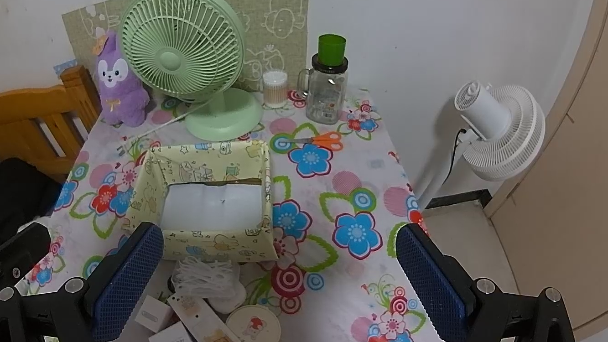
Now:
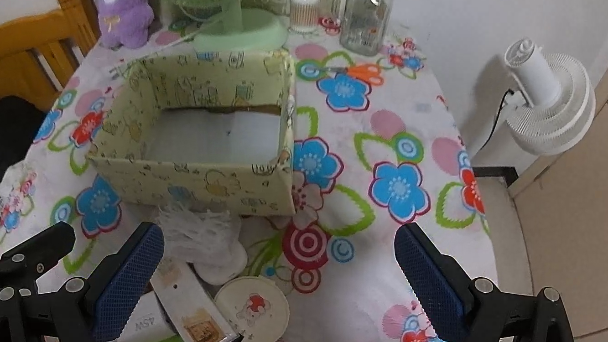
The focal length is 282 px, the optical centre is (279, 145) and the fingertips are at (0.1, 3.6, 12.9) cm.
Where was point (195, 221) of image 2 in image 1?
[207, 269]
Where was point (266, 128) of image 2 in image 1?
[251, 197]
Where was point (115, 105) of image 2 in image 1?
[137, 186]
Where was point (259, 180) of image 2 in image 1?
[250, 239]
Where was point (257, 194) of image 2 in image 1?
[250, 248]
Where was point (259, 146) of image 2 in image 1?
[247, 211]
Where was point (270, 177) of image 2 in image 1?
[258, 236]
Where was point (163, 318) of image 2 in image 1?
[191, 339]
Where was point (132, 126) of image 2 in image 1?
[150, 202]
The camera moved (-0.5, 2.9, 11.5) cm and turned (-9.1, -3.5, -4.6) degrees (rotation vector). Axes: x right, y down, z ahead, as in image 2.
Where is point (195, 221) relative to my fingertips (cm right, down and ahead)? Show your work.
Same point in image 1: (207, 269)
Lens distortion: too large to triangulate
Depth by eye ≈ 25.4 cm
Right of the camera ≈ -8.0 cm
Down from the camera ≈ 7.3 cm
Offset = (right, down, depth) - fingertips = (-8.0, 7.3, 25.4) - (0.1, 3.6, 12.9) = (-8.1, 3.7, 12.5) cm
Between the fingers? no
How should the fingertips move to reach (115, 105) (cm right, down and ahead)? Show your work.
Same point in image 1: (137, 186)
Lens distortion: too large to triangulate
Depth by eye ≈ 26.8 cm
Right of the camera ≈ -17.9 cm
Down from the camera ≈ -4.3 cm
Offset = (right, down, depth) - fingertips = (-17.9, -4.3, 26.8) - (0.1, 3.6, 12.9) = (-18.0, -7.9, 13.9) cm
Between the fingers? no
